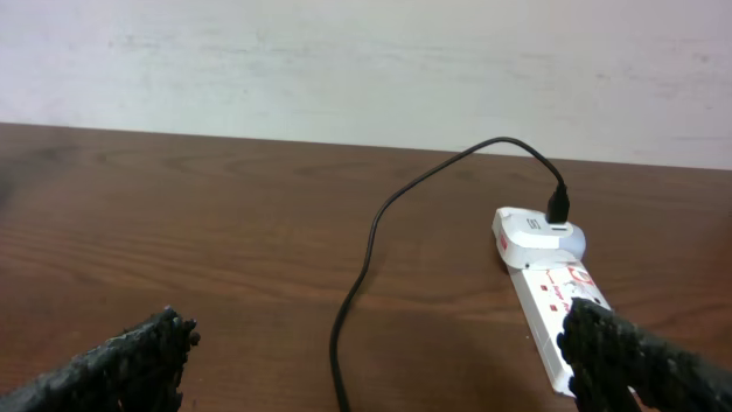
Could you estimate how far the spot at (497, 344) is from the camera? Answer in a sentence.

The range from the camera to the spot at (497, 344) is 29.2 cm.

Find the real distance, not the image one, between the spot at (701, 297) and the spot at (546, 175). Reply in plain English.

Straight-line distance, the spot at (701, 297) to the spot at (546, 175): 23.7 cm.

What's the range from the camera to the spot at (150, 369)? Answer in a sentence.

Measured from the camera, the spot at (150, 369) is 7.9 cm away.

